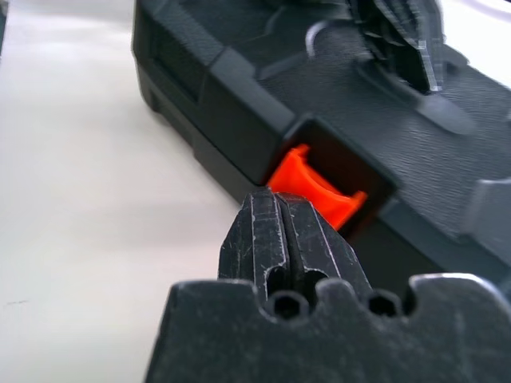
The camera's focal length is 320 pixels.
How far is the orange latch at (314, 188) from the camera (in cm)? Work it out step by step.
Real span ≈ 3.0 cm
Edge pixels: (281, 161), (350, 217)
Apparent span = sqrt((350 - 281)^2 + (217 - 161)^2) = 89 px
Distance from the camera = focal length * real span / apparent span = 320 * 3.0 / 89 = 10.8 cm
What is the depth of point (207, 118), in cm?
12.9
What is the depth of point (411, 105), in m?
0.13
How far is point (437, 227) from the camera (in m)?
0.10
